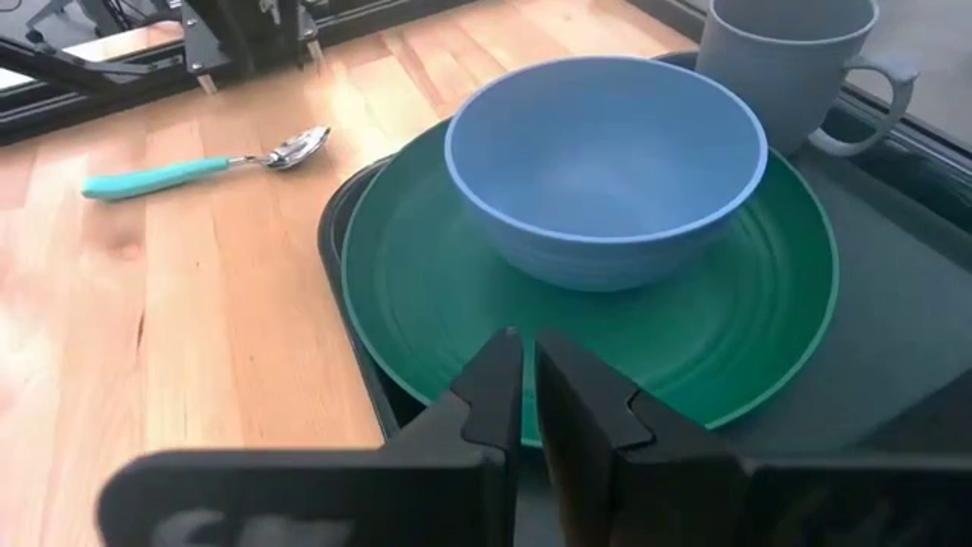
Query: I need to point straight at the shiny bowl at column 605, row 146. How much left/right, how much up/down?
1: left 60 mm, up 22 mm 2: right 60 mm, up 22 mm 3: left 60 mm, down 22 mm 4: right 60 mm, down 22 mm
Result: 2
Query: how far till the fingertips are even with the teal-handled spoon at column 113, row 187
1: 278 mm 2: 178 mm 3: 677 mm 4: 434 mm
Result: 1
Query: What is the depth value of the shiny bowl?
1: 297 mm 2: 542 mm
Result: 1
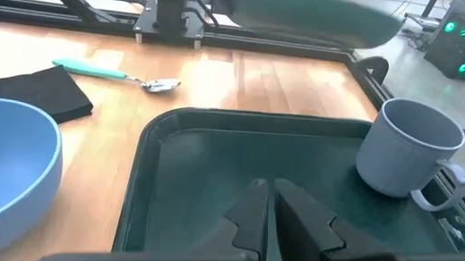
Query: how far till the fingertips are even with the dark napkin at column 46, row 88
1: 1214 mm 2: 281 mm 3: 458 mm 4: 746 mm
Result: 2
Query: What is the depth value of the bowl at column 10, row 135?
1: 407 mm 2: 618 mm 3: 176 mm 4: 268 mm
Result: 4
